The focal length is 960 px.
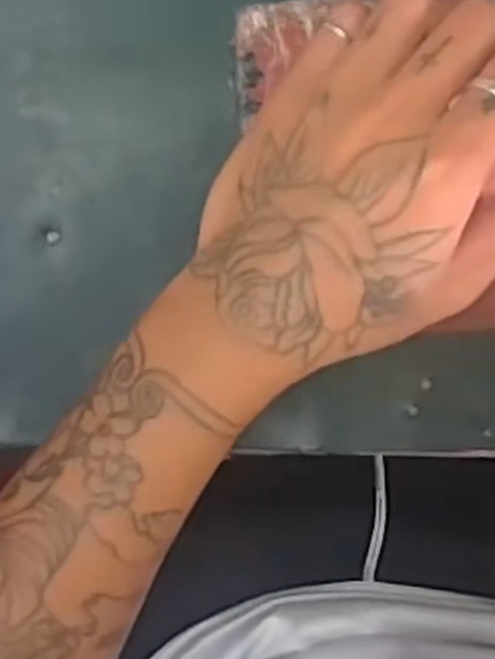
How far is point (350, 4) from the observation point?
345 millimetres

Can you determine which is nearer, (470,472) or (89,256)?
(89,256)

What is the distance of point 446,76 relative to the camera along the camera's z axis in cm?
31.5

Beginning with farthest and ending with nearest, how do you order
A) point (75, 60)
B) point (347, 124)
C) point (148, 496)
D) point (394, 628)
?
point (394, 628) > point (75, 60) > point (148, 496) > point (347, 124)

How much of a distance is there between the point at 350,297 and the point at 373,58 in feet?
0.264

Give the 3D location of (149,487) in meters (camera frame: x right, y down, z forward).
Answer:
(-0.036, 0.058, 0.354)

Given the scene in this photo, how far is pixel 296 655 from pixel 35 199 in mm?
278

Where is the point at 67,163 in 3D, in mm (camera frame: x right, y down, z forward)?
(-78, -72, 409)

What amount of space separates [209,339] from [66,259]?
0.104m

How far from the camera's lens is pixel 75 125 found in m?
0.407

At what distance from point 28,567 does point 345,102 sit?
0.209m

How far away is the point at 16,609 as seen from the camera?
1.207 ft

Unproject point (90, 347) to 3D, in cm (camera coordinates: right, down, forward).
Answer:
(-6.9, 0.8, 41.6)

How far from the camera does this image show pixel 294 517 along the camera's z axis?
650 mm

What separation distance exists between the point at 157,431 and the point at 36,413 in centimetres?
9.6

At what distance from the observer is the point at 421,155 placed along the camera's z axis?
1.004 ft

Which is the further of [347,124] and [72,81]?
[72,81]

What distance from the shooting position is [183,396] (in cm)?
34.4

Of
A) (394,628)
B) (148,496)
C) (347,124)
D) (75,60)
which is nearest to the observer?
(347,124)

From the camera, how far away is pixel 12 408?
42.0 cm

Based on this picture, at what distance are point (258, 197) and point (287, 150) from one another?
0.019 meters

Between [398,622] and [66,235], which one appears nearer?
[66,235]

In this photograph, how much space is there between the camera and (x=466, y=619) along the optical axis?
53.3 centimetres
